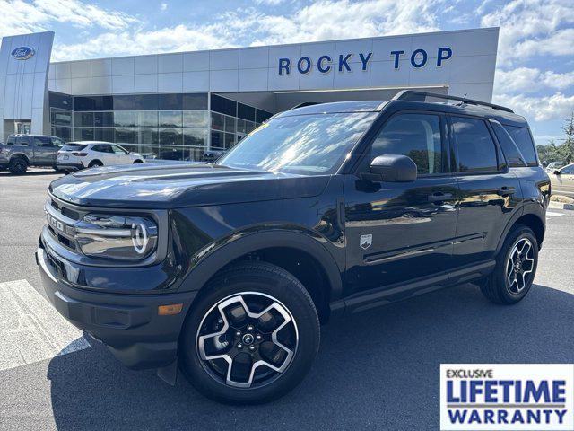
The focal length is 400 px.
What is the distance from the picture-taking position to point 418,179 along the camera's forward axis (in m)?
3.14

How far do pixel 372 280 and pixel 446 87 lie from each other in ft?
60.1

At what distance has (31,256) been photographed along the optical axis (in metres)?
5.49

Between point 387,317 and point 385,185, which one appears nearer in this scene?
point 385,185

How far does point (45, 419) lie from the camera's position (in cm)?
227

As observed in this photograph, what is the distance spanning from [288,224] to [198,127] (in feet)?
72.1

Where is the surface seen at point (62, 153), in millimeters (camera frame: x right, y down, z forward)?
(-9927, -2715, 17859)

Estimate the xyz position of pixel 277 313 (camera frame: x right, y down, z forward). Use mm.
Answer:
(-57, 597, 2457)

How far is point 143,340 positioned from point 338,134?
77.2 inches

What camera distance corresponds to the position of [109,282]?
6.79 feet

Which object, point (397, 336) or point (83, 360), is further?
point (397, 336)

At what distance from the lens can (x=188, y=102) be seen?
2322cm

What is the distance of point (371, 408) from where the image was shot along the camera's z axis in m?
2.49

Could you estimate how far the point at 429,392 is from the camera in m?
2.66

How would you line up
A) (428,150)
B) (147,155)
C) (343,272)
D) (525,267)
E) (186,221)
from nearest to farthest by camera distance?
(186,221), (343,272), (428,150), (525,267), (147,155)

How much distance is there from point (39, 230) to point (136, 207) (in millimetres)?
6164

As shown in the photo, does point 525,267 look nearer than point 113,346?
No

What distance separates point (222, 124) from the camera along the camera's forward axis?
24250 mm

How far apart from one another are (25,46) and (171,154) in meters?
12.8

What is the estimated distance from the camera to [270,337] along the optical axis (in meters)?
2.47

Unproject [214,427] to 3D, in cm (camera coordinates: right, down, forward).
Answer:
(-40, 119, 226)

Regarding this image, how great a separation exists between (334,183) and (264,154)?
0.94 m

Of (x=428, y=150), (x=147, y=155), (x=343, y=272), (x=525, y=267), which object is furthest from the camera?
(x=147, y=155)
